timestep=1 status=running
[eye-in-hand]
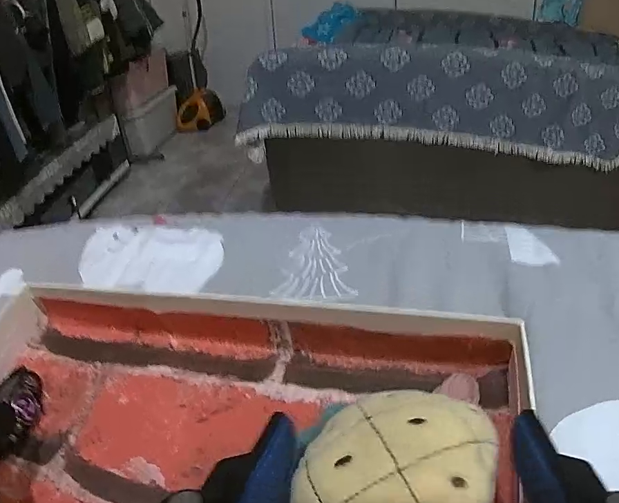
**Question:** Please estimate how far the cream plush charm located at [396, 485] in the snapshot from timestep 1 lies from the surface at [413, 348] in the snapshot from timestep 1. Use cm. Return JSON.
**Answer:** {"estimate_cm": 11.4}

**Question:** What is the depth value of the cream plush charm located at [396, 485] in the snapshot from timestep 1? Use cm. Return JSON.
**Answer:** {"estimate_cm": 8.9}

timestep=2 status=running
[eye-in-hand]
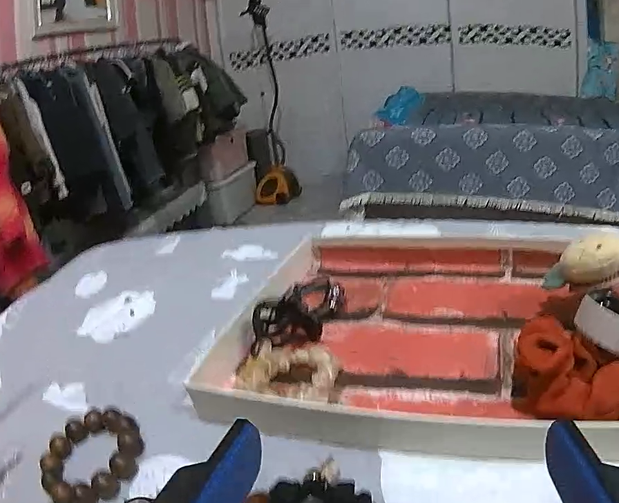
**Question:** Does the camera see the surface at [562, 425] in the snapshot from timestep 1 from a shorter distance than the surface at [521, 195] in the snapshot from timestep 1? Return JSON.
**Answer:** {"estimate": true}

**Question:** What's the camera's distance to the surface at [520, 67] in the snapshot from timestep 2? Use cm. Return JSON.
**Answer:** {"estimate_cm": 286.1}

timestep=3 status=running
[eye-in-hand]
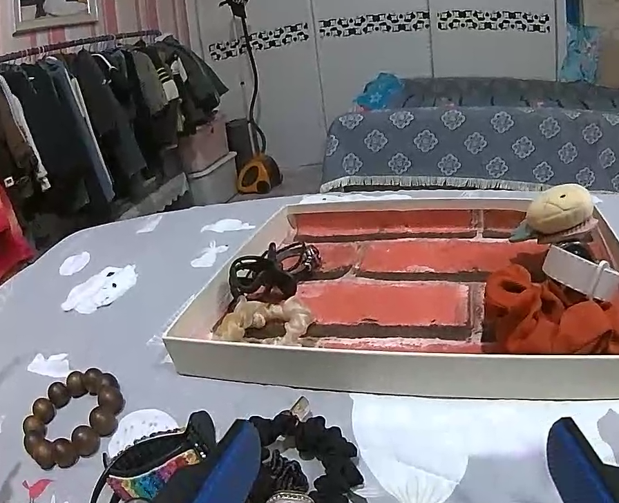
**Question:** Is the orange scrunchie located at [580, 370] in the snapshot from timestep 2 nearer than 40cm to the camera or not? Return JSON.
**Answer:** {"estimate": true}

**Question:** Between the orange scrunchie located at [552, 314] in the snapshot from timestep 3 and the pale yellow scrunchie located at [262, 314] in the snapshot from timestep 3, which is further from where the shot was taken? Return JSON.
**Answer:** {"estimate": "pale yellow scrunchie"}

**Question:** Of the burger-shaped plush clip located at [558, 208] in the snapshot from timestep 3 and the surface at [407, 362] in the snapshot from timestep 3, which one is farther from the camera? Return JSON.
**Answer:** {"estimate": "burger-shaped plush clip located at [558, 208] in the snapshot from timestep 3"}

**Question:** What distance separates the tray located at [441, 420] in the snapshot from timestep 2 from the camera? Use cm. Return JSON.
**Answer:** {"estimate_cm": 20.0}

